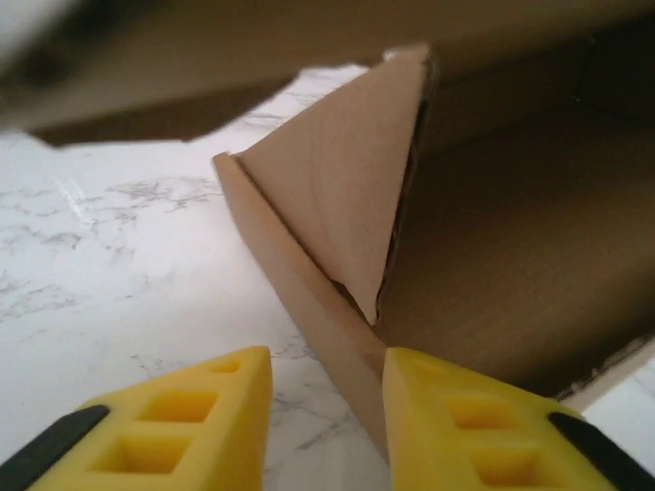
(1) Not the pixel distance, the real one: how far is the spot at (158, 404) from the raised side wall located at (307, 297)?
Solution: approx 6.5 centimetres
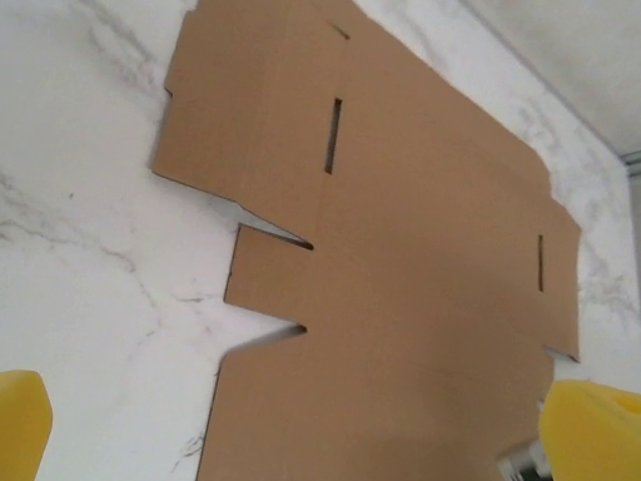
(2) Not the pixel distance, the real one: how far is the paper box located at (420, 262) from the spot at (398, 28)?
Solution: approx 20.0 centimetres
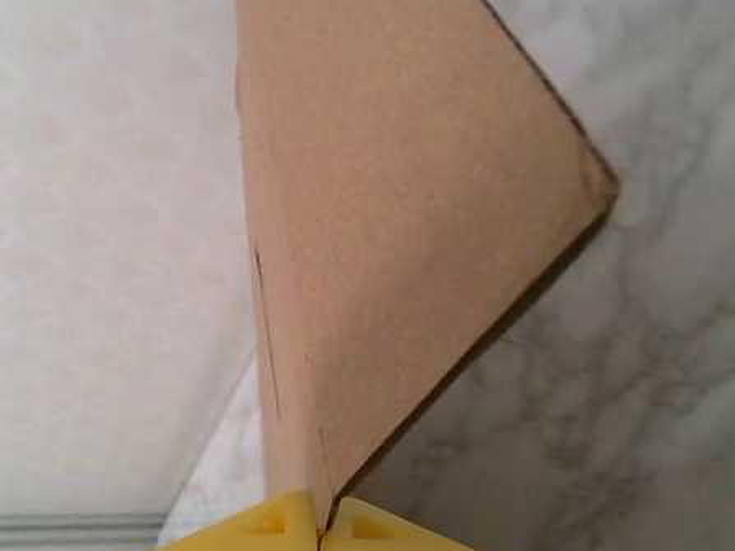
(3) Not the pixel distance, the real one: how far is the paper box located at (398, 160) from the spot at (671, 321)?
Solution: approx 16.0 centimetres
